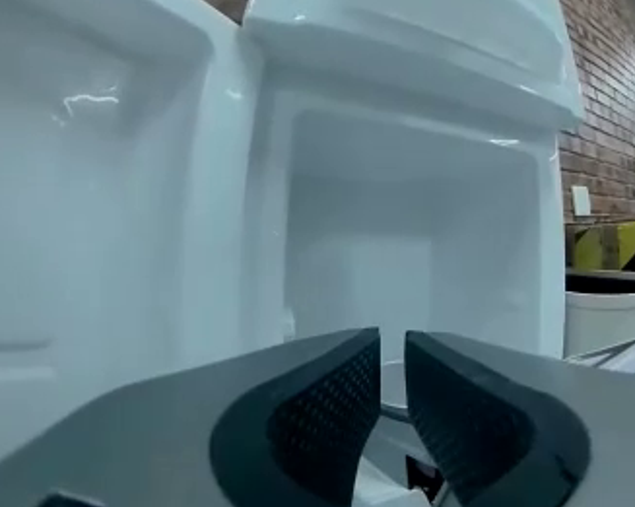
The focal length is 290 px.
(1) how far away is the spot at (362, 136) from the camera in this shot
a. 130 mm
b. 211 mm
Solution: b
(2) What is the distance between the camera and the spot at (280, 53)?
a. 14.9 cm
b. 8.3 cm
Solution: a
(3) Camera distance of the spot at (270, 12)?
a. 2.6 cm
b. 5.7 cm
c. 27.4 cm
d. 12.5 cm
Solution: d
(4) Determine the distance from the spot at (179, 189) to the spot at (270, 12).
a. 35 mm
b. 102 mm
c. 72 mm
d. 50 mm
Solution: b
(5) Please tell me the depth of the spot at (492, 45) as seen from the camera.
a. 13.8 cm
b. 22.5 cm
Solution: a
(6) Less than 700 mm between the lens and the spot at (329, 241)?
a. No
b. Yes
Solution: b
